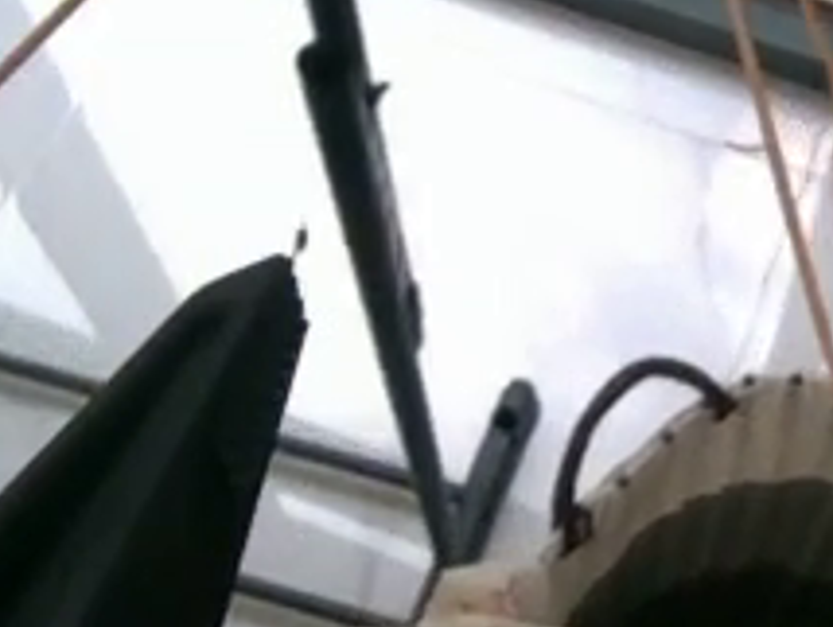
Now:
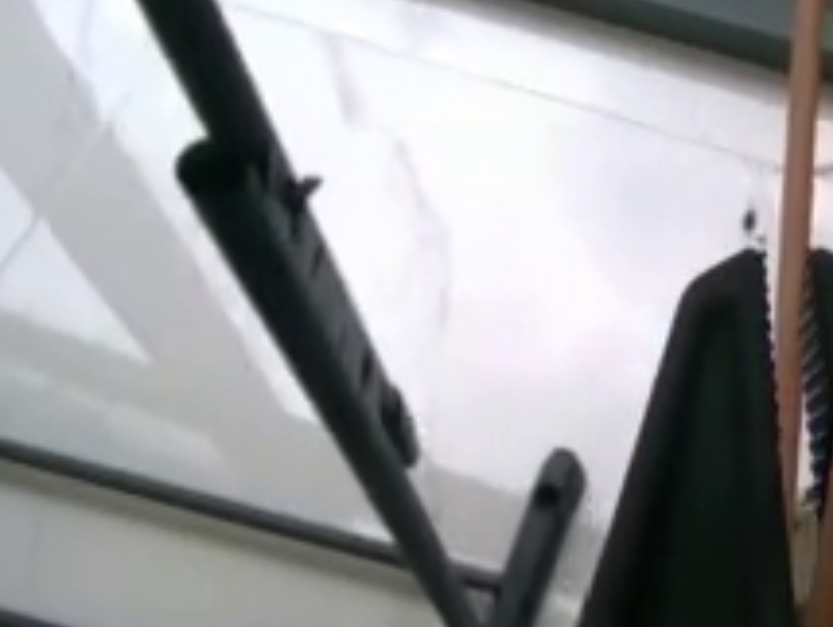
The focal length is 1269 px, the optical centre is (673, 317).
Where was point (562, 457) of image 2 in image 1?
[520, 387]
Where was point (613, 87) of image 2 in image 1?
[570, 63]
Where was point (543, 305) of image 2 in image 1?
[504, 252]
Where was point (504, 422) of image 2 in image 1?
[467, 353]
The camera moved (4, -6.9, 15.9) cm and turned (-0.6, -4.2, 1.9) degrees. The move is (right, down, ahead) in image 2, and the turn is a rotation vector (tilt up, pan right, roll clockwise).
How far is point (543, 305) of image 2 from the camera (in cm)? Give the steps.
Same point in image 1: (504, 252)
Lens distortion: small
Without the rotation = (504, 252) rotated by (0.6, 4.2, -1.9) degrees = (596, 243)
Shift in y = 243 − 305 = -62 px
Pixels from centre = 243 − 317 = -74 px
Depth = (focal length × move down − pixels from centre × move ahead) ÷ shift = (1269 × (-6.9) − (-74) × 15.9) ÷ (-62) = (-8756.1 − (-1176.6)) ÷ (-62) = -7579.5 ÷ (-62) = 122.2 cm
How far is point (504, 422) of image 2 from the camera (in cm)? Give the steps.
Same point in image 1: (467, 353)
Lens distortion: small
Without the rotation = (467, 353) rotated by (0.6, 4.2, -1.9) degrees = (563, 345)
Shift in y = 345 − 422 = -77 px
Pixels from centre = 345 − 317 = 28 px
Depth = (focal length × move down − pixels from centre × move ahead) ÷ shift = (1269 × (-6.9) − 28 × 15.9) ÷ (-77) = (-8756.1 − 445.2) ÷ (-77) = -9201.3 ÷ (-77) = 119.5 cm
